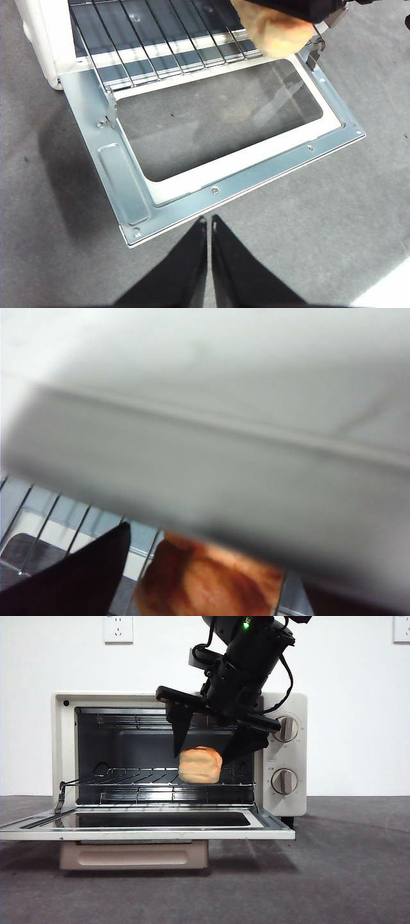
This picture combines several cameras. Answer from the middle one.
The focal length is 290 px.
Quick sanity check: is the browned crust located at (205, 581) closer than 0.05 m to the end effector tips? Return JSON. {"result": true}
